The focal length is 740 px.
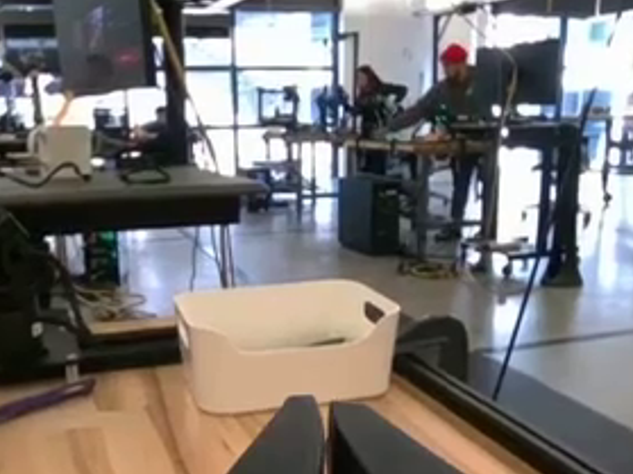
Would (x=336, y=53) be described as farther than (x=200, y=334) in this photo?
Yes

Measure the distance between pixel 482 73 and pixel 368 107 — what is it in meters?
0.99

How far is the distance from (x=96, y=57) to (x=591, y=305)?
3220 mm

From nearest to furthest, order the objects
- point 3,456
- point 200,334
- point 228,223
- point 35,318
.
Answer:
point 3,456 → point 200,334 → point 35,318 → point 228,223

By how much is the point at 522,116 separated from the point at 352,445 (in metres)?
4.64

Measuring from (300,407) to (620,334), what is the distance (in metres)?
3.59

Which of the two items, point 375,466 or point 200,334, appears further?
point 200,334

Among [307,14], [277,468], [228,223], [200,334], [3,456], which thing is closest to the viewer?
[277,468]

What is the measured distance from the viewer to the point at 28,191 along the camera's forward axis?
1.06m

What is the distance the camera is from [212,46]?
5.29 meters

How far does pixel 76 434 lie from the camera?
58.6 centimetres

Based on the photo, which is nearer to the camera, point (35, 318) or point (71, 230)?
point (35, 318)

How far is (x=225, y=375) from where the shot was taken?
620 mm

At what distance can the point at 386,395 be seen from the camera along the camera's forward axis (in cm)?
67.9

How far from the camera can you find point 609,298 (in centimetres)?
398.4

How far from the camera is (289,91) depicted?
5342 mm

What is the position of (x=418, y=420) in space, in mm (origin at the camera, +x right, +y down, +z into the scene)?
(86, 157, 625)

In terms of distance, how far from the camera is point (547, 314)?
3.71 metres

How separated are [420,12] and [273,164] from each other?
5.167ft

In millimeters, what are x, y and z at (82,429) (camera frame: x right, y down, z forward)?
(-197, 162, 596)

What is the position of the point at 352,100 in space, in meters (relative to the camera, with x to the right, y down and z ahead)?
(0.243, -0.955, 5.364)

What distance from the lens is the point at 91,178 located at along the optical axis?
46.52 inches

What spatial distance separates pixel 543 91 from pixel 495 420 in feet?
13.57
